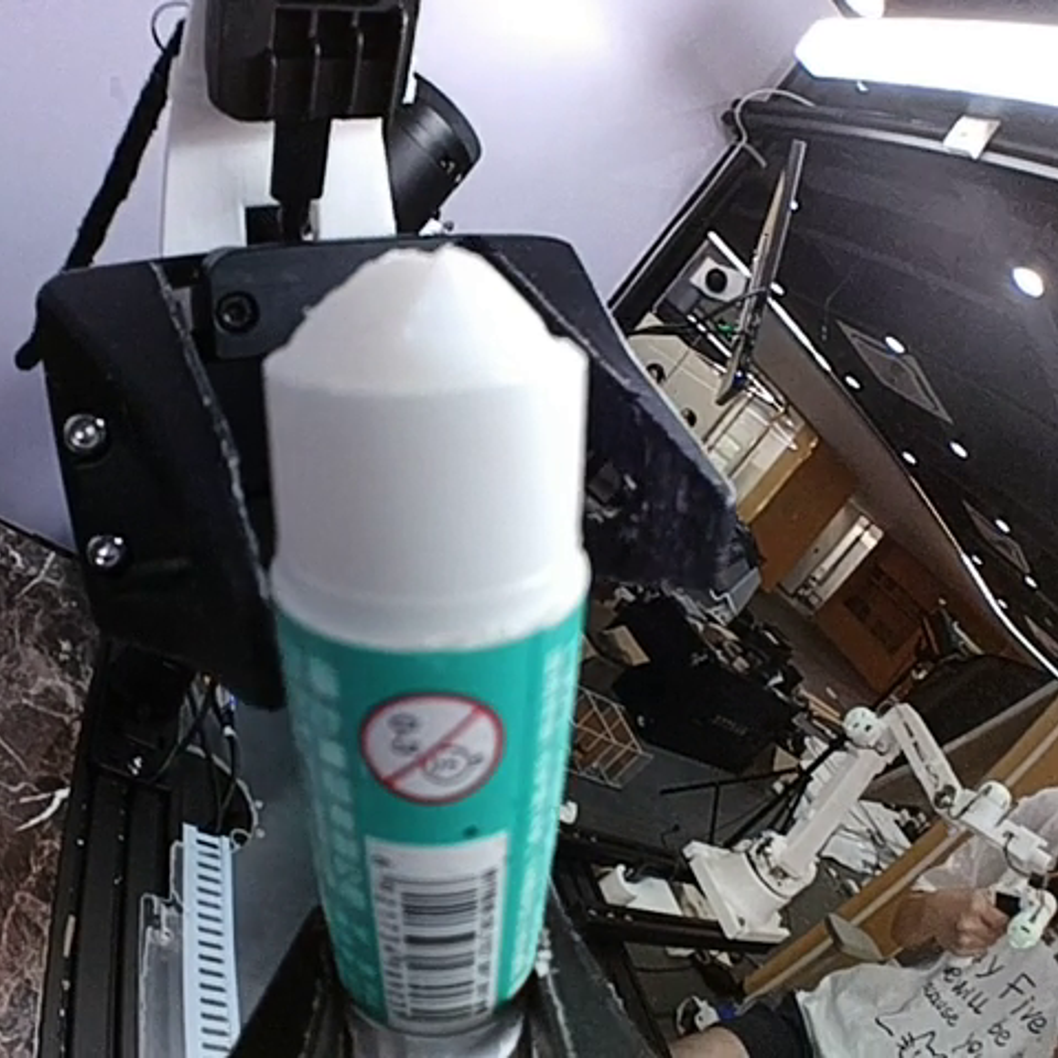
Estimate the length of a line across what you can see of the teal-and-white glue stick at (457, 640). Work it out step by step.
Real size ~ 2.1 cm
Edges: (281, 643), (581, 639)
Size in pixels = sqrt((581 - 281)**2 + (643 - 639)**2) = 300 px
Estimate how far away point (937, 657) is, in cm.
237.3
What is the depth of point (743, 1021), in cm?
77.6
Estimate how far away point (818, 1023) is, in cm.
73.8
